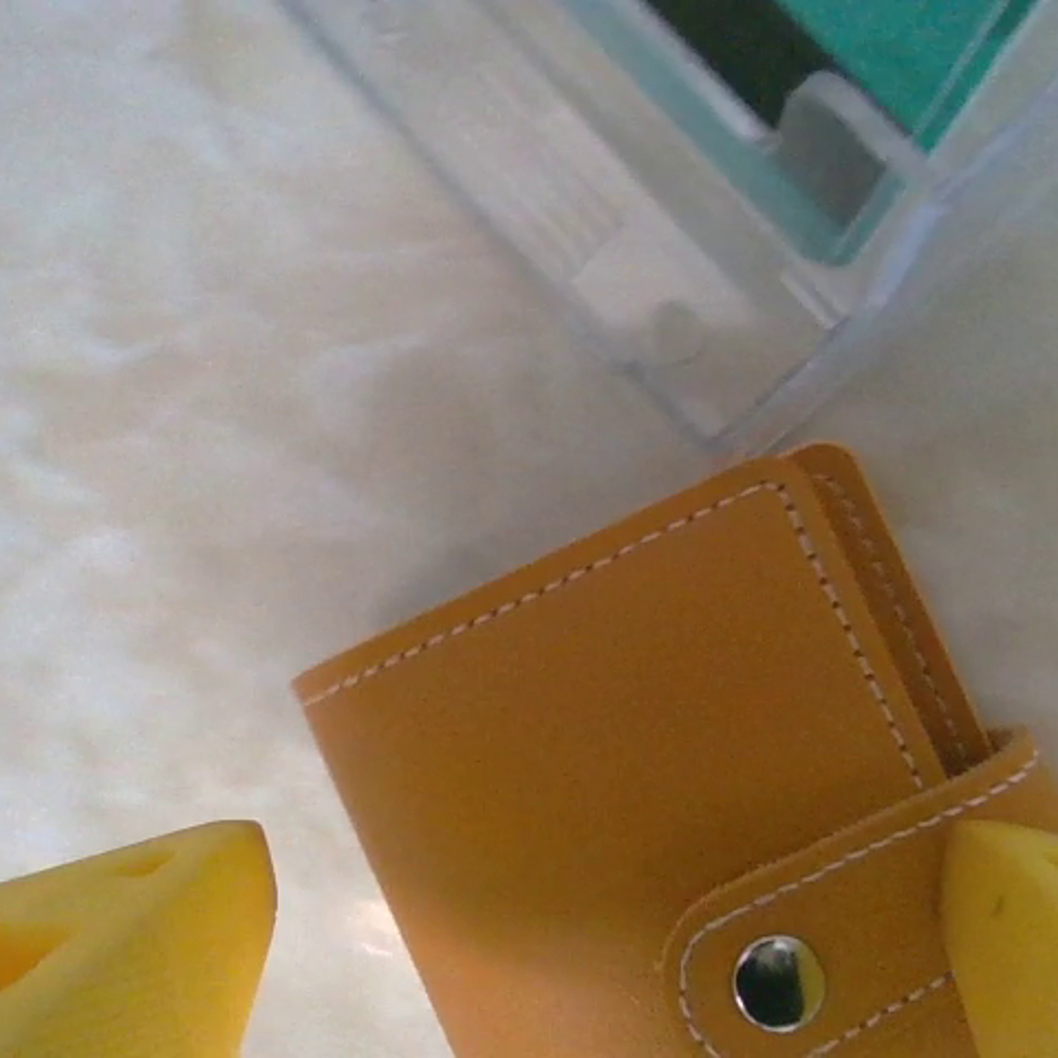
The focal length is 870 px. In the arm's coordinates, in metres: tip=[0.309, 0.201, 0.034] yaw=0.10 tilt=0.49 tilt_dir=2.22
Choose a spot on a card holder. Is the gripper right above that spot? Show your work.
Card holder: pixel (627, 750)
Spot straight below the gripper: (610, 865)
Offset right in the picture ≈ 0.001 m
Offset up in the picture ≈ 0.013 m
Picture right, in the arm's axes = (cos(yaw), sin(yaw)) = (cos(0.10), sin(0.10)) = (0.995, 0.100)
Picture up, in the arm's axes = (-sin(yaw), cos(yaw)) = (-0.100, 0.995)
Move = offset right * picture right + offset up * picture up = 0.001 * (0.995, 0.100) + 0.013 * (-0.100, 0.995) = (0.000, 0.013) m
Target = tip + move = (0.309, 0.201) + (0.000, 0.013) = (0.309, 0.214) m
Length of the move = sqrt(0.000^2 + 0.013^2) = 0.013 m
Lined up (within 0.02 m)? 0.013 < 0.02, so yes
